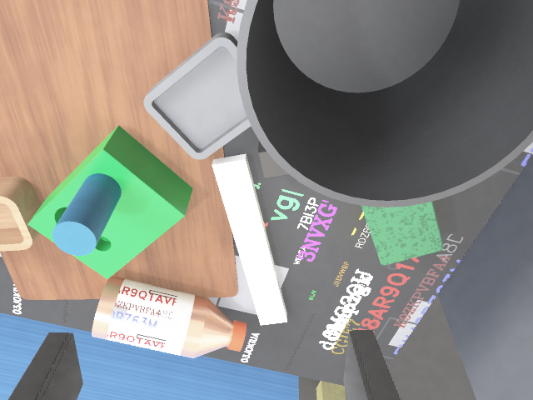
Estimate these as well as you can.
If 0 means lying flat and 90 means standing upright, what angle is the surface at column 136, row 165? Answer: Roughly 90 deg.
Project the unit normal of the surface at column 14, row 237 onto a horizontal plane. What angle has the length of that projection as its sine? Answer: Roughly 90 deg.
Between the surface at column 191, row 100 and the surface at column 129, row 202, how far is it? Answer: Roughly 3.9 inches.
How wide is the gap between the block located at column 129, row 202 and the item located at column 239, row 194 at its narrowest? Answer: Roughly 1.0 inches.
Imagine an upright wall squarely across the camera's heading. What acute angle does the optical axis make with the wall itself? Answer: Roughly 34 deg.
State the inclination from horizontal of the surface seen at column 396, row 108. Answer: Roughly 81 deg.
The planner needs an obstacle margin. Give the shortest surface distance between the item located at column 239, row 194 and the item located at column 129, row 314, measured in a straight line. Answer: Roughly 0.6 inches.
